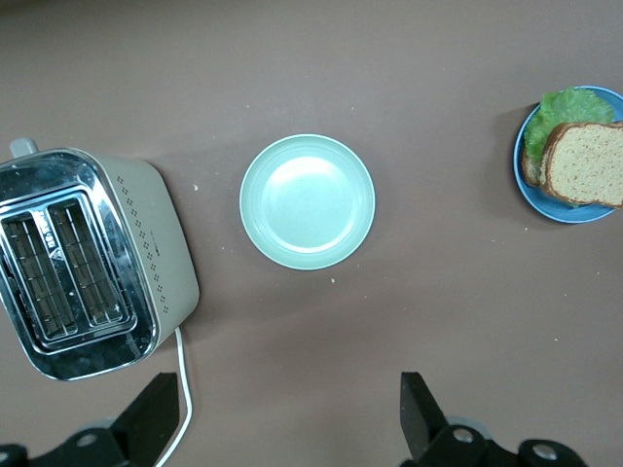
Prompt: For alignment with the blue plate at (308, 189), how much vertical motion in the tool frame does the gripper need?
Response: 10 centimetres up

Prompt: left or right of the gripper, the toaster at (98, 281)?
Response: left

